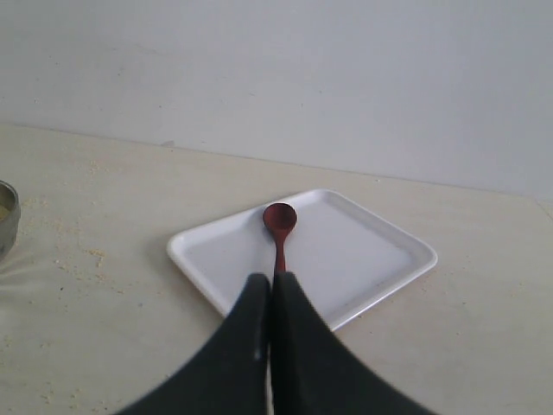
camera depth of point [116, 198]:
54.3 cm
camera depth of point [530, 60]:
58.0 cm
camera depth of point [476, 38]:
57.4 cm
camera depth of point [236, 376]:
6.9 cm
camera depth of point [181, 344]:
35.3 cm
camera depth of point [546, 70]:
58.3 cm
